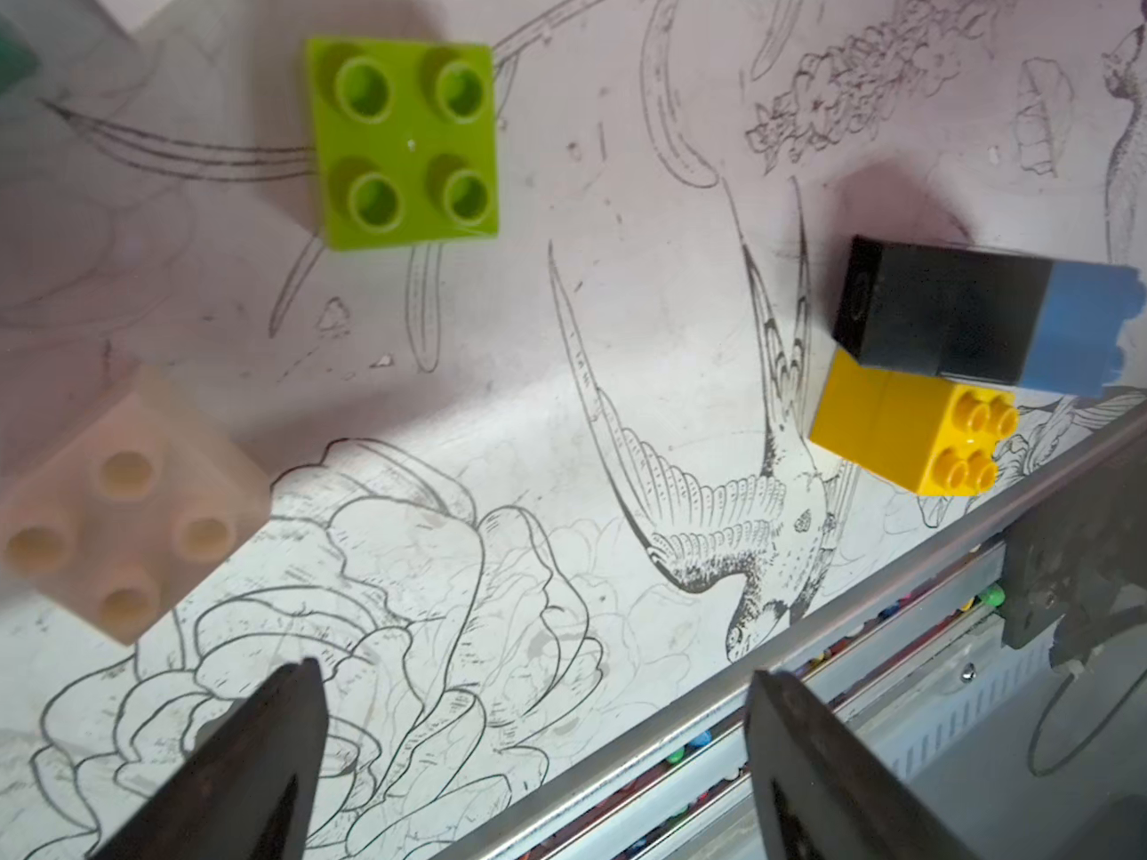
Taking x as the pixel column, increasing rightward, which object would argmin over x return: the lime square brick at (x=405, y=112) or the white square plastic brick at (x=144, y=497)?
The white square plastic brick
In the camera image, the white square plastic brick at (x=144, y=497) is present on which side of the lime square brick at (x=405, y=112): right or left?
Left
